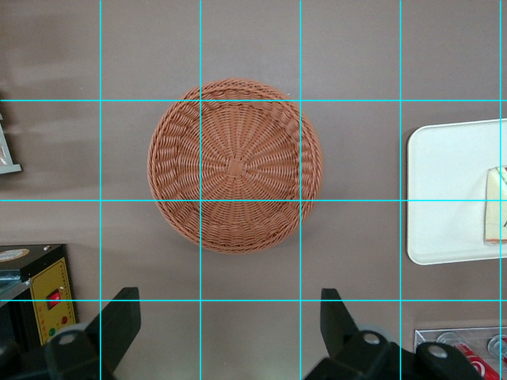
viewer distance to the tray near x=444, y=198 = 0.575 m
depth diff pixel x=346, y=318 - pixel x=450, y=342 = -0.511 m
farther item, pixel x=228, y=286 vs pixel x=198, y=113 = pixel x=228, y=286
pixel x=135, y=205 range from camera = 0.585 m
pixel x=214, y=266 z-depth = 0.608 m
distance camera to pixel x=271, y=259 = 0.604 m
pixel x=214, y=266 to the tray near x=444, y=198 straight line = 0.458 m
